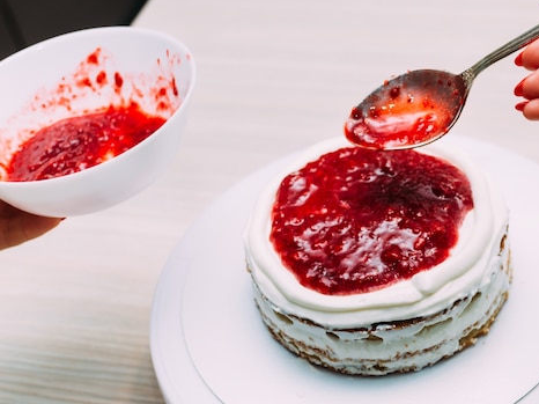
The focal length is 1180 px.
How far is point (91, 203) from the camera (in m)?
0.596
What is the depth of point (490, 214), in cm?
61.4
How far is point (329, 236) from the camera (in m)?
0.614
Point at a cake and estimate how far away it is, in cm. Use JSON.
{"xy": [378, 257], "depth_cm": 59.8}
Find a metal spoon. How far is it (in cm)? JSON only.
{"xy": [449, 93], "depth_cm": 64.5}
